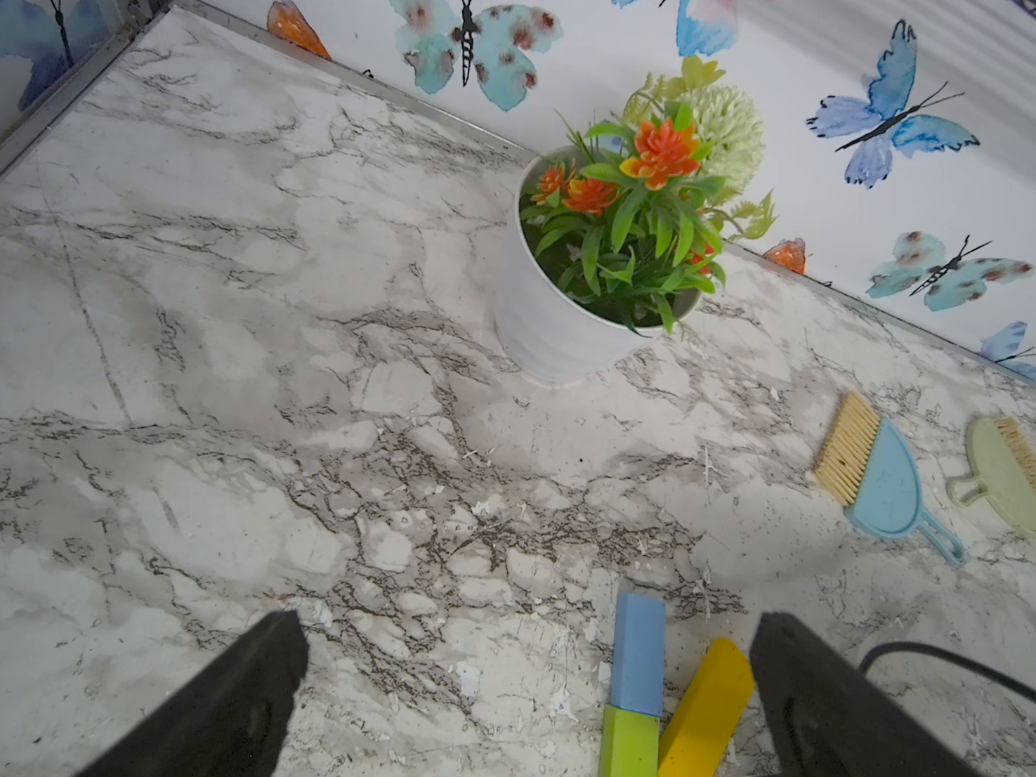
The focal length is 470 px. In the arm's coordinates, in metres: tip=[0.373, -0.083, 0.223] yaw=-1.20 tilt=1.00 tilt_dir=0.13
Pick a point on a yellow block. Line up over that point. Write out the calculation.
Yellow block: at (694, 743)
Where the gripper would land: (400, 632)
Gap right in the picture ≈ 0.176 m
Gap up in the picture ≈ -0.057 m
Picture right, in the arm's axes = (cos(yaw), sin(yaw)) = (cos(-1.20), sin(-1.20)) = (0.362, -0.932)
Picture up, in the arm's axes = (-sin(yaw), cos(yaw)) = (0.932, 0.362)
Move = gap right · picture right + gap up · picture up = 0.176 · (0.362, -0.932) + (-0.057) · (0.932, 0.362) = (0.011, -0.185) m
New position = tip + move = (0.373, -0.083) + (0.011, -0.185) = (0.384, -0.268) m
Distance to move = √(0.011² + (-0.185)²) = 0.185 m
Already lined up (within 0.02 m)? 0.185 ≥ 0.02, so no
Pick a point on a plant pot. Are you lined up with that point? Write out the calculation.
Plant pot: at (558, 339)
Where the gripper would land: (400, 632)
Gap right in the picture ≈ 0.068 m
Gap up in the picture ≈ 0.146 m
Picture right, in the arm's axes = (cos(yaw), sin(yaw)) = (cos(-1.20), sin(-1.20)) = (0.362, -0.932)
Picture up, in the arm's axes = (-sin(yaw), cos(yaw)) = (0.932, 0.362)
Move = gap right · picture right + gap up · picture up = 0.068 · (0.362, -0.932) + 0.146 · (0.932, 0.362) = (0.161, -0.011) m
New position = tip + move = (0.373, -0.083) + (0.161, -0.011) = (0.534, -0.094) m
Distance to move = √(0.161² + (-0.011)²) = 0.161 m
Lined up (within 0.02 m)? 0.161 ≥ 0.02, so no
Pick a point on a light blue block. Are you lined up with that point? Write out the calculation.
Light blue block: at (638, 638)
Where the gripper would land: (400, 632)
Gap right in the picture ≈ 0.145 m
Gap up in the picture ≈ -0.004 m
Picture right, in the arm's axes = (cos(yaw), sin(yaw)) = (cos(-1.20), sin(-1.20)) = (0.362, -0.932)
Picture up, in the arm's axes = (-sin(yaw), cos(yaw)) = (0.932, 0.362)
Move = gap right · picture right + gap up · picture up = 0.145 · (0.362, -0.932) + (-0.004) · (0.932, 0.362) = (0.049, -0.137) m
New position = tip + move = (0.373, -0.083) + (0.049, -0.137) = (0.422, -0.220) m
Distance to move = √(0.049² + (-0.137)²) = 0.145 m
Lined up (within 0.02 m)? 0.145 ≥ 0.02, so no
